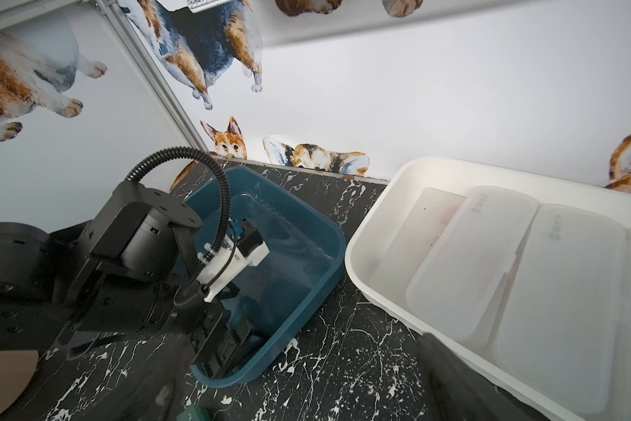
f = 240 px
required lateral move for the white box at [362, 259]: right
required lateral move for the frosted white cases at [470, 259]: right
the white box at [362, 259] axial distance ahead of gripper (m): 0.20
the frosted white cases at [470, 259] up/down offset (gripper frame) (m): down: 0.09
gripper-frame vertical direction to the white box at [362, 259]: down
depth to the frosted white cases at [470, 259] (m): 0.29
